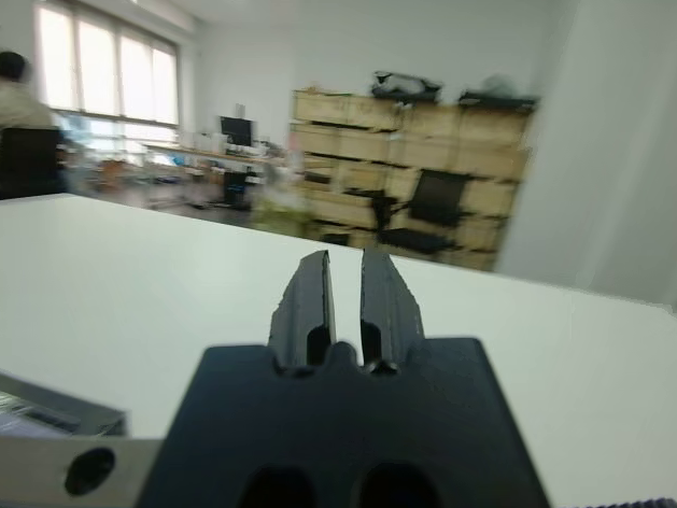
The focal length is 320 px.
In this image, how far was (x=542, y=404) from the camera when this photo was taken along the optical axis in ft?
0.905

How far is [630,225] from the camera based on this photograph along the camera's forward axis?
6.845 ft

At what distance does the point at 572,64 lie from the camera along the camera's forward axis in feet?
6.777

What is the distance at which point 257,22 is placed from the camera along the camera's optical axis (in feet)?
14.493

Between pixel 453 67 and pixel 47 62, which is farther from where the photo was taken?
pixel 47 62

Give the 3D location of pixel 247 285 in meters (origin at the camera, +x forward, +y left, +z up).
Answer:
(0.451, 0.128, -0.045)

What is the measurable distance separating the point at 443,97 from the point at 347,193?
1190 mm

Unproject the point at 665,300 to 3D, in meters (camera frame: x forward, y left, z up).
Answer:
(2.081, -2.279, -0.323)

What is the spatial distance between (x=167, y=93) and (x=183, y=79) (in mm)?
456

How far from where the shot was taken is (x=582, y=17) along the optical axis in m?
2.002

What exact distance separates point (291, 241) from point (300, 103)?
2.898 metres

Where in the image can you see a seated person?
(11,97)

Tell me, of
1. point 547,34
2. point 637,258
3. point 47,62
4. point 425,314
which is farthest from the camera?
point 47,62

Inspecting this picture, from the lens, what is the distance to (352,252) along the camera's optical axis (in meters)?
0.682

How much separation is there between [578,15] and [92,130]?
537.1 cm

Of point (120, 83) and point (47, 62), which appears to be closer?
point (47, 62)

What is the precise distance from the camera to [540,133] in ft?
7.349

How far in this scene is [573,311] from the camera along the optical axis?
51.5cm
